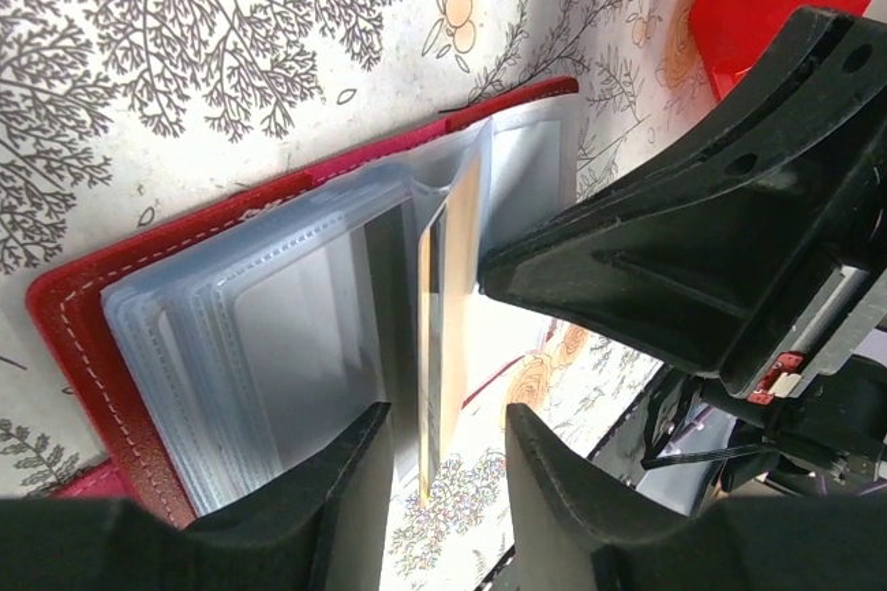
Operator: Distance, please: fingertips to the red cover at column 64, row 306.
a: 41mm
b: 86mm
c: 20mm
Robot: b
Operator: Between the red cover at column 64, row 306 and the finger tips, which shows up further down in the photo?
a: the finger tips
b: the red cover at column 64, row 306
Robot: a
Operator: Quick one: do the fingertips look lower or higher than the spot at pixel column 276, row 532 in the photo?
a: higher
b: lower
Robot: a
